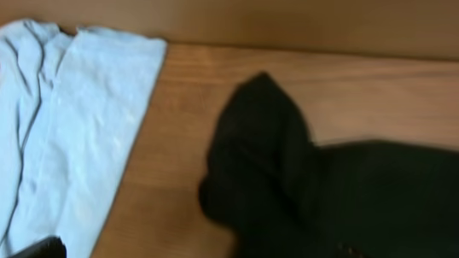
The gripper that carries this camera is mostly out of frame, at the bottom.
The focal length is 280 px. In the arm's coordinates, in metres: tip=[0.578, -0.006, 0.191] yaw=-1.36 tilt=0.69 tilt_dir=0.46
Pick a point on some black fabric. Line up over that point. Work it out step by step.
Black fabric: at (373, 195)
Going straight down, the gripper lands at: (233, 227)
Offset right in the image ≈ 0.127 m
Offset up in the image ≈ 0.030 m
Image right, in the arm's axes = (cos(yaw), sin(yaw)) = (cos(-1.36), sin(-1.36)) = (0.209, -0.978)
Image up, in the arm's axes = (-sin(yaw), cos(yaw)) = (0.978, 0.209)
Move = offset right * image right + offset up * image up = 0.127 * (0.209, -0.978) + 0.030 * (0.978, 0.209) = (0.056, -0.118) m
New position = tip + move = (0.578, -0.006) + (0.056, -0.118) = (0.634, -0.124) m
Distance to move = sqrt(0.056^2 + (-0.118)^2) = 0.131 m
Lined up to begin with (within 0.02 m)? 0.131 >= 0.02, so no
